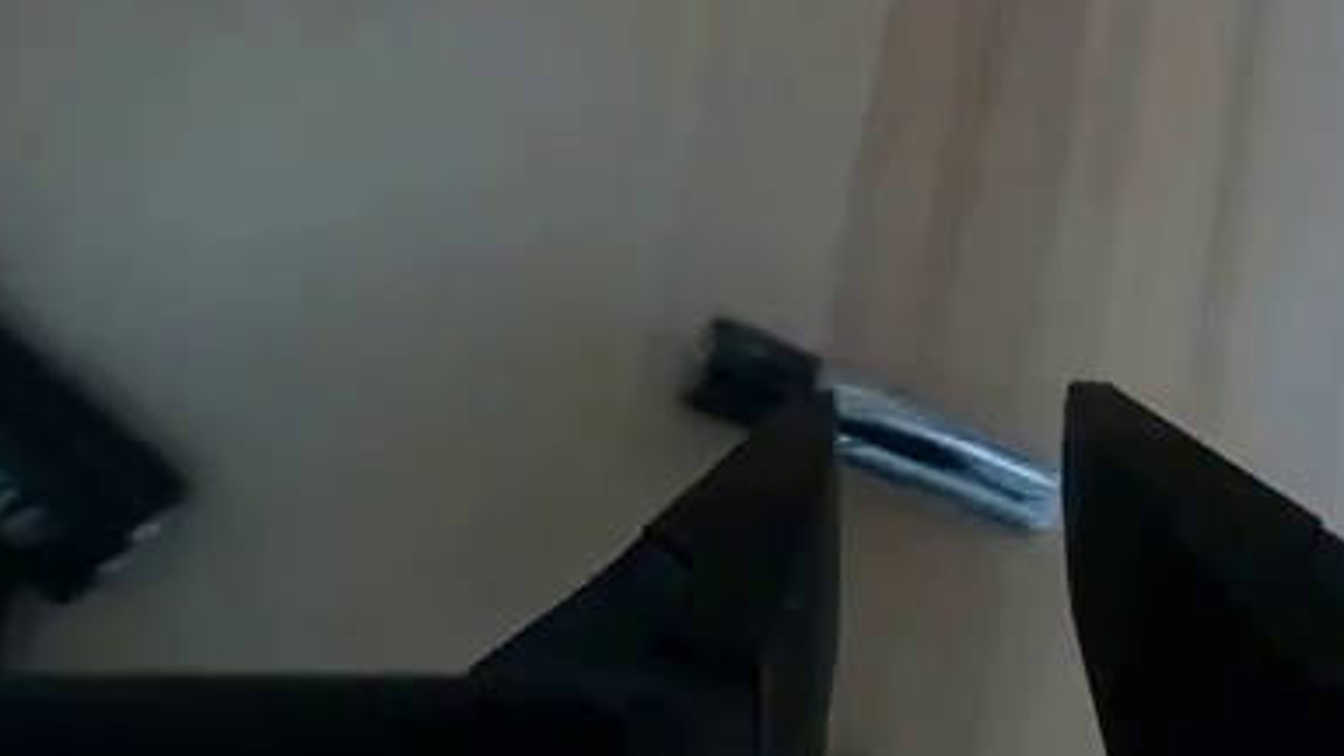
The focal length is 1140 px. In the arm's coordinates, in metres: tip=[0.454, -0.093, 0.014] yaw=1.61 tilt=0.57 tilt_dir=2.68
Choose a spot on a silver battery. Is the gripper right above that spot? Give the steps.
Silver battery: at (876, 432)
Spot straight below the gripper: (868, 427)
Offset right in the image ≈ 0.001 m
Offset up in the image ≈ 0.000 m
Image right, in the arm's axes = (cos(yaw), sin(yaw)) = (cos(1.61), sin(1.61)) = (-0.039, 0.999)
Image up, in the arm's axes = (-sin(yaw), cos(yaw)) = (-0.999, -0.039)
Move = offset right × image right + offset up × image up = 0.001 × (-0.039, 0.999) + 0.000 × (-0.999, -0.039) = (0.000, 0.001) m
New position = tip + move = (0.454, -0.093) + (0.000, 0.001) = (0.454, -0.092) m
Length of the move = √(0.000² + 0.001²) = 0.001 m
Lined up (within 0.02 m)? 0.001 < 0.02, so yes
